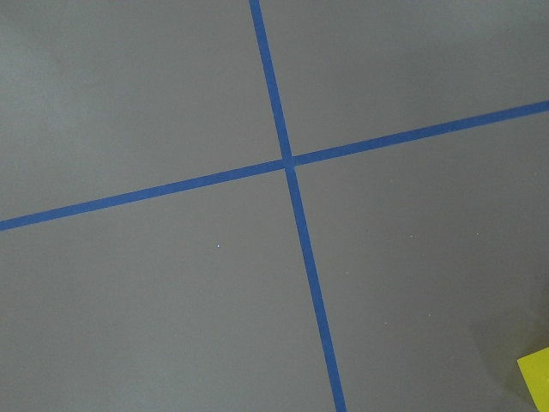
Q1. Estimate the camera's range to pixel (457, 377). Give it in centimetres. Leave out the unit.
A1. 37.6

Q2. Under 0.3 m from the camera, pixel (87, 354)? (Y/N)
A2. N

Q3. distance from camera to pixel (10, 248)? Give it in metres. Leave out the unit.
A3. 0.411

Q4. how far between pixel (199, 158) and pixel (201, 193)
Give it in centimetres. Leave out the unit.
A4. 3.6

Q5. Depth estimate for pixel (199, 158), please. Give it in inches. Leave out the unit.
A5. 15.8

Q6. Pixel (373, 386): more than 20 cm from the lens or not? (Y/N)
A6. Y

